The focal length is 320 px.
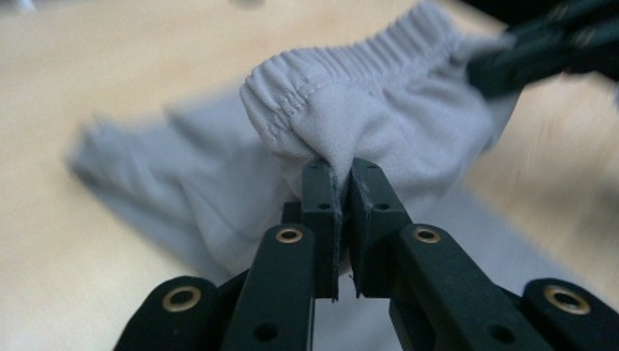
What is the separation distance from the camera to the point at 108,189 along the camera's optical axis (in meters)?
0.228

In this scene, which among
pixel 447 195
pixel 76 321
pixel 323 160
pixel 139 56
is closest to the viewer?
pixel 323 160

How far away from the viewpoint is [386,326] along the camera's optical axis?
0.629ft

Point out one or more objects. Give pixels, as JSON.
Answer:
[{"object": "cloth", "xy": [380, 95]}]

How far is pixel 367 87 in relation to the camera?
0.463 feet

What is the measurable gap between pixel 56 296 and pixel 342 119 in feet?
0.644

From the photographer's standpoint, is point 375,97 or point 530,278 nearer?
point 375,97

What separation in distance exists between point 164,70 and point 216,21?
0.113m

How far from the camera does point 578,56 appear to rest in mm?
137

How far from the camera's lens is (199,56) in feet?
1.110

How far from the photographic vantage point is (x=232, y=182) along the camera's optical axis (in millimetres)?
240

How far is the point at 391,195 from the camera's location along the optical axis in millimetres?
82

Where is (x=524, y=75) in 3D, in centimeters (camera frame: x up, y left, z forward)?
(5.0, -10.8, 15.7)

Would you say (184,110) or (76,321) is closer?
(76,321)

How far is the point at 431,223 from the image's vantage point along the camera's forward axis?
239 millimetres

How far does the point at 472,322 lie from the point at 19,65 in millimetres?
412

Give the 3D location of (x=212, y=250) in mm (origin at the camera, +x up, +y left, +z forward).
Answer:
(-48, 63, 205)

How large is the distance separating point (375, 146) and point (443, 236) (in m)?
0.050
